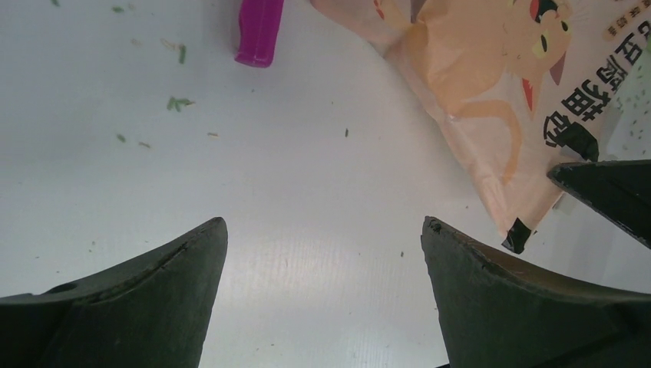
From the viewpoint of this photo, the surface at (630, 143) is 0.440 metres away.
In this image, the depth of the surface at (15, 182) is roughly 0.167 metres.
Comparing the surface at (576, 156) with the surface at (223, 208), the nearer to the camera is the surface at (223, 208).
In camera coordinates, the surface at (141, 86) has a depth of 0.184 metres.
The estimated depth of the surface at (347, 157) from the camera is 0.251 metres.
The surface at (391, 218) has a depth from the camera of 0.281 metres.
